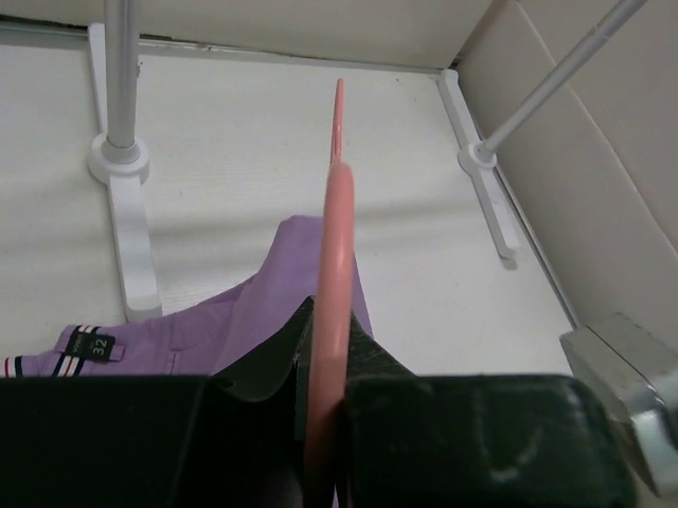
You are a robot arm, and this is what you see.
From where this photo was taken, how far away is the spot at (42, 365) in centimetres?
34.0 cm
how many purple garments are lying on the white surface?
there's one purple garment.
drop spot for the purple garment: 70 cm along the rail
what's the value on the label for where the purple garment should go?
it's 70 cm along the rail.
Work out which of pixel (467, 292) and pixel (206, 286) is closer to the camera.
Pixel (206, 286)
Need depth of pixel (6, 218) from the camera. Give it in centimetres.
38.6 cm
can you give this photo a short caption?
purple garment beneath a pink rod
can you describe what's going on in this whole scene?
a purple piece of clothing with a dark size tag and striped trim lies on a white surface, next to a pale wall. white poles rise from flat white feet on either side, and a pink rod runs up the middle of the view. dark gripper parts fill the bottom of the frame.
